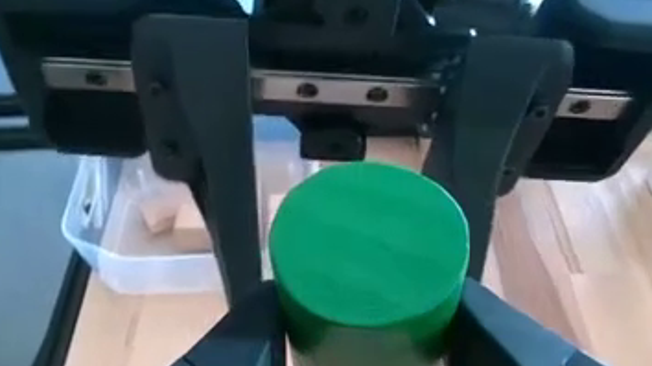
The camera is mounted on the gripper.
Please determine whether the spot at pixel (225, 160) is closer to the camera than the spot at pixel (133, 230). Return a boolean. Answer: True
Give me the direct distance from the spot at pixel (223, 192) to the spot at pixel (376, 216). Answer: Approx. 5.5 cm
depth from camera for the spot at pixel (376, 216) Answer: Approx. 9.1 cm
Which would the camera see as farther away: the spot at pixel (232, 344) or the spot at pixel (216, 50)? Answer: The spot at pixel (216, 50)
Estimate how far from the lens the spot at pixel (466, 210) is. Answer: Approx. 13.9 cm
